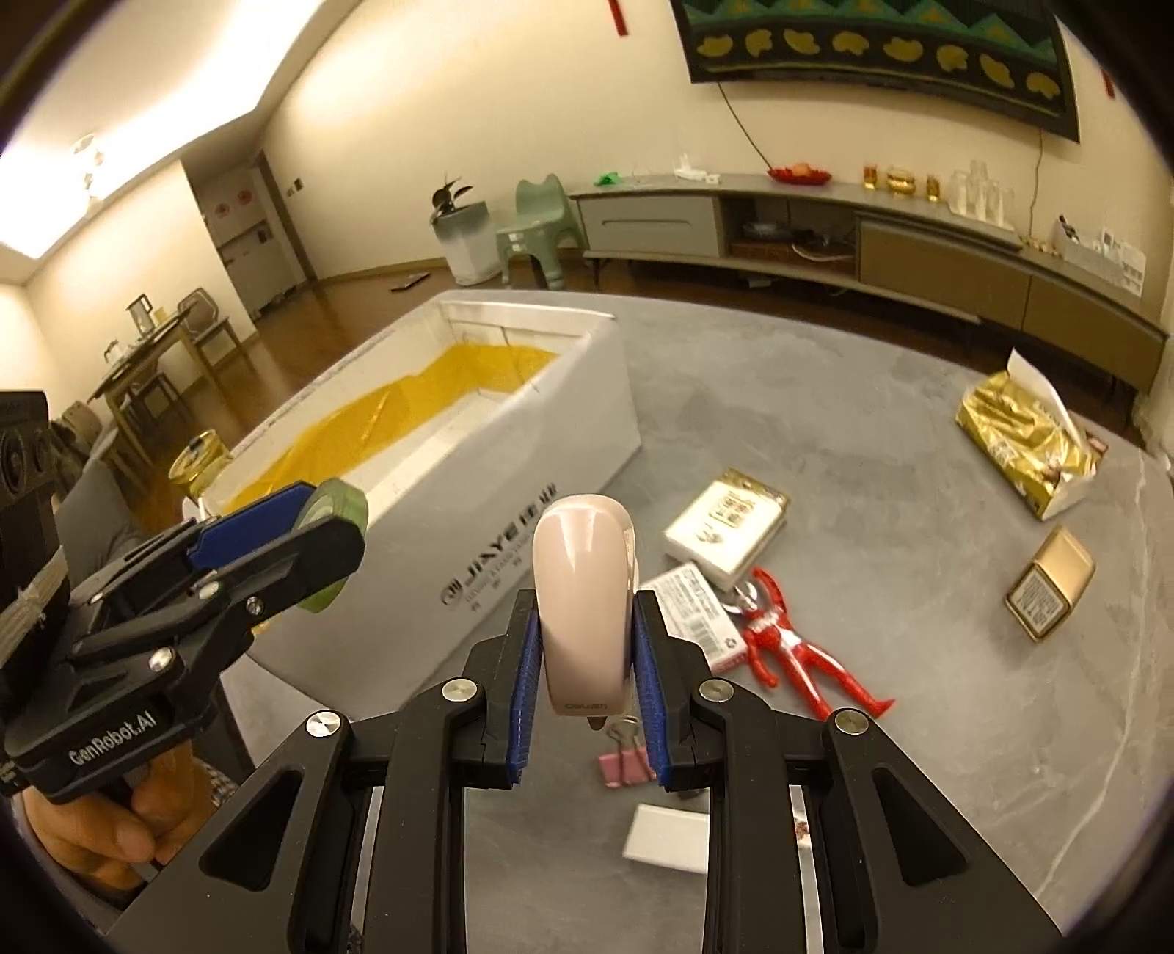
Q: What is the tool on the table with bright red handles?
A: It is a pair of pliers or a similar hand tool.
Q: depth of the white card pack at (698, 610)
A: 246 millimeters.
Q: will need to grip the pale pink stapler at (584, 610), how wide is it
A: 23 millimeters.
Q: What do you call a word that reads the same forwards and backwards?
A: A palindrome
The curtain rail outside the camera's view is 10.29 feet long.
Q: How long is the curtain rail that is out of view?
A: The curtain rail is 10.29 feet long.
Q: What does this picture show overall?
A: Robotic grippers are at work over a grey table with a white box and assorted small items, in a living room with a long cabinet along the wall.
Q: What is the distance between the camera and the pink binder clip at (628, 764)?
A: 197 millimeters.
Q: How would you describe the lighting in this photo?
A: Warm, bright indoor lighting
